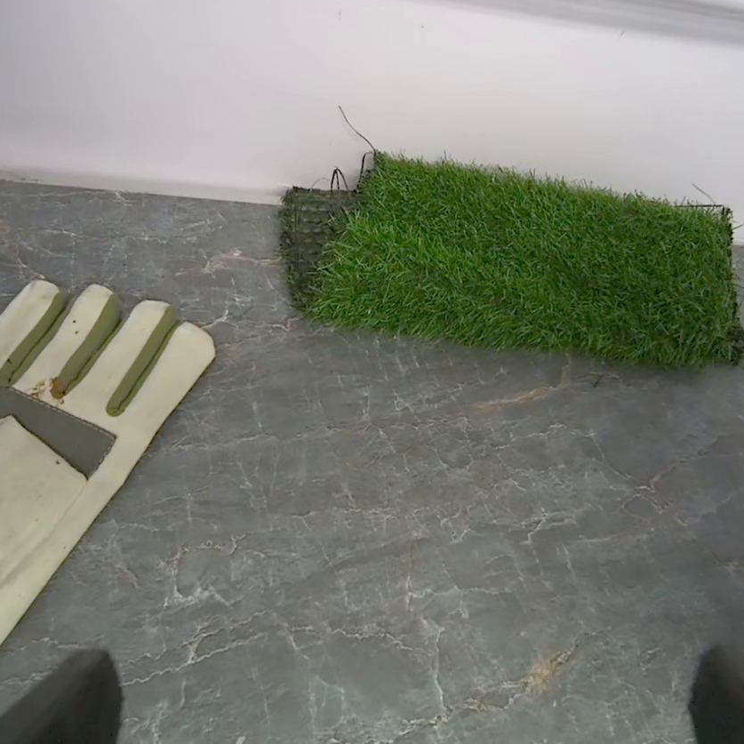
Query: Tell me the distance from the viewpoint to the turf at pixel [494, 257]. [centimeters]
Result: 48.4
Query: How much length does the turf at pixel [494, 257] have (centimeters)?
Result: 37.9
